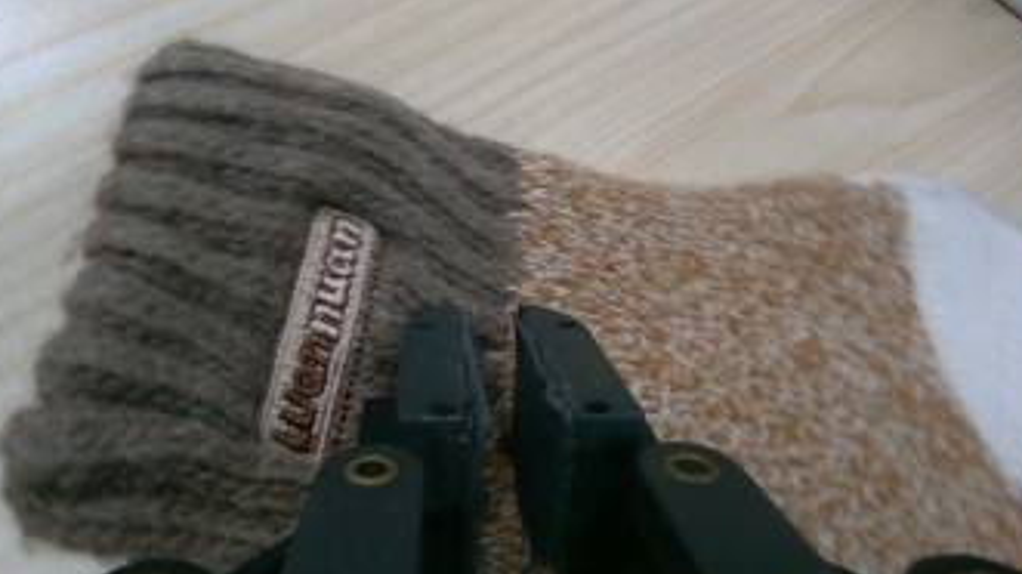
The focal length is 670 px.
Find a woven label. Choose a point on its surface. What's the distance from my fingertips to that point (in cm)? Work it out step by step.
Where the fingertips would meet: at (492, 359), depth ≈ 11.4 cm
Woven label: at (331, 288), depth ≈ 11.5 cm
Ahead = object depth − fingertip depth = 11.5 − 11.4 = 0.1 cm
Right of the fingertips ≈ -2.7 cm
Down from the fingertips ≈ -1.2 cm
Total distance = √(ahead² + right² + down²) = √(0.1² + (-2.7)² + (-1.2)²) = 3.0 cm
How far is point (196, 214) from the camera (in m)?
0.12
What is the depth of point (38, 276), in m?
0.13
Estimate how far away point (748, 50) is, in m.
0.18
